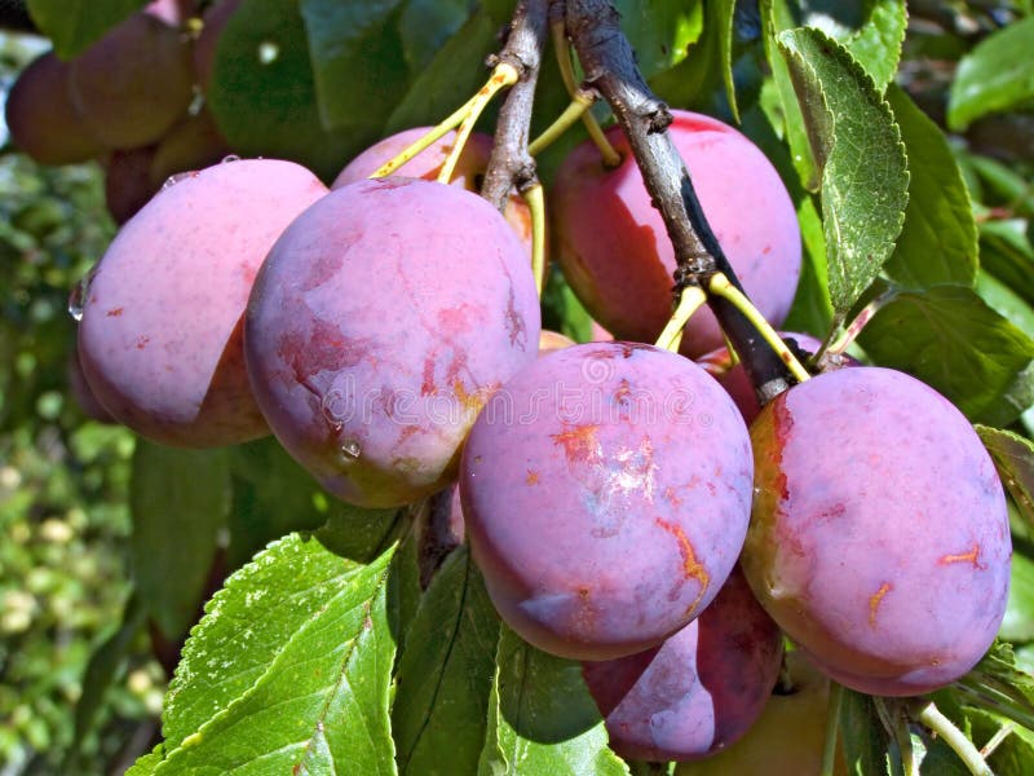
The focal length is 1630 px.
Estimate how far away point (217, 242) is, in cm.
26.2
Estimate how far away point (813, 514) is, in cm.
23.8
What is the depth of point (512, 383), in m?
0.240
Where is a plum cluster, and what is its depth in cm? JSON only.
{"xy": [570, 430], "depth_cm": 23.0}
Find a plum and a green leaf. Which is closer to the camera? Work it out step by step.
Plum: at (388, 333), depth ≈ 23.5 cm
Green leaf: at (848, 161), depth ≈ 26.2 cm
Compare the depths: 23.5 < 26.2
Closer: plum
